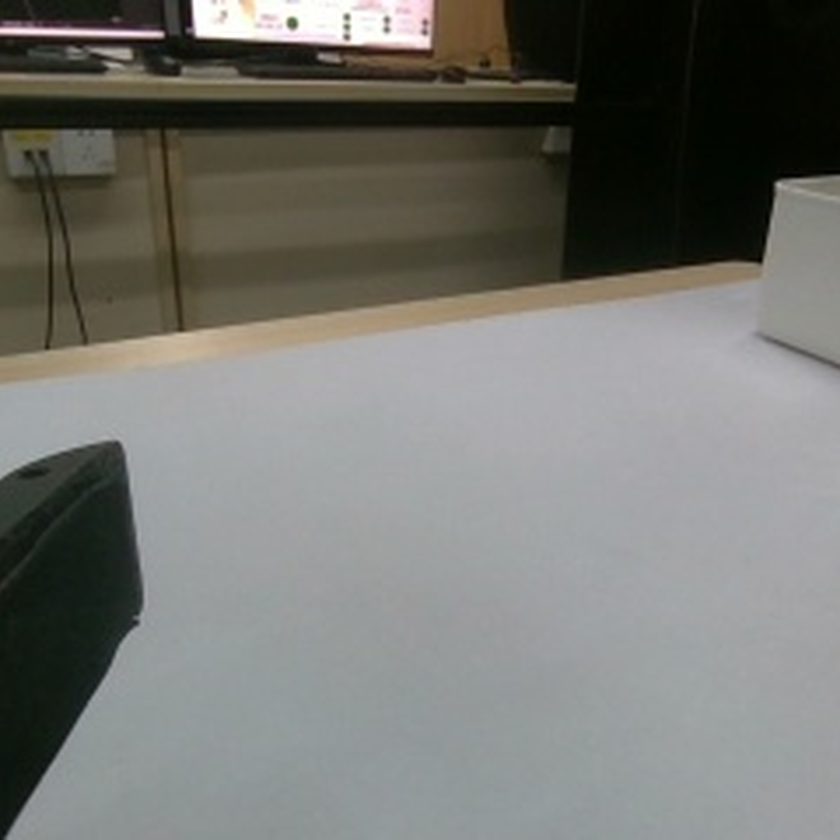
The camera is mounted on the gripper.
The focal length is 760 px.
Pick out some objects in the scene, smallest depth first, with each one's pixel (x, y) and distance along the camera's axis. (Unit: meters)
white power outlet: [68, 152]; 1.266 m
black keyboard: [260, 71]; 1.539 m

